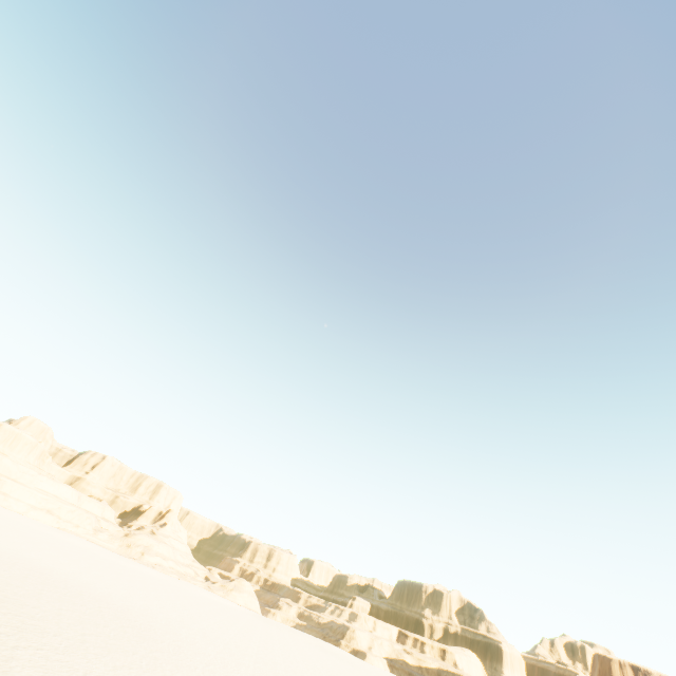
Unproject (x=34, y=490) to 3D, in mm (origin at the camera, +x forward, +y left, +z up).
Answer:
(74188, 66653, -33500)

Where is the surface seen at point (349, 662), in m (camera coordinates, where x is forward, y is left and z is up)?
(57.69, -1.89, -55.43)

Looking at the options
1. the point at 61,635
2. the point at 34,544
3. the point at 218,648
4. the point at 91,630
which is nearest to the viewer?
the point at 61,635

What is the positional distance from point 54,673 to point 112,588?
85.1ft

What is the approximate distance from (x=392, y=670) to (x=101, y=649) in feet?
257

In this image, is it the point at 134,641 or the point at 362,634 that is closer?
the point at 134,641

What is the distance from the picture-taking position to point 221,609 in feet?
181

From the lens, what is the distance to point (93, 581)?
29.9m

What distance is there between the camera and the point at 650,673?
2196 inches

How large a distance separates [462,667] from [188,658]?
3284 inches

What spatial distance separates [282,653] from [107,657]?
30913 millimetres

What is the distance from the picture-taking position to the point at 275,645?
39594 millimetres

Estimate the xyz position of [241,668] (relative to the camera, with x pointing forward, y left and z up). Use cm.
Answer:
(2162, 618, -2112)

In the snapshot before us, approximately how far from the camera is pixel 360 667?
58.0m

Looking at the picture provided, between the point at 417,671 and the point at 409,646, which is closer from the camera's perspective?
the point at 417,671

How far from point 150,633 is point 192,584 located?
231 feet

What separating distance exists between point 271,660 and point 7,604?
76.2 feet

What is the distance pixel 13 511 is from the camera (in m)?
64.8

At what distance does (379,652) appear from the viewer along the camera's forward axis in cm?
7125

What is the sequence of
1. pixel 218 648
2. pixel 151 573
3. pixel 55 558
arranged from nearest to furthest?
pixel 218 648 → pixel 55 558 → pixel 151 573

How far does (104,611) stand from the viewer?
68.8 ft

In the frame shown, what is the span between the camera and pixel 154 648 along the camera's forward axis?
17781 millimetres

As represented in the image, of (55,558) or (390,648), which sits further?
(390,648)
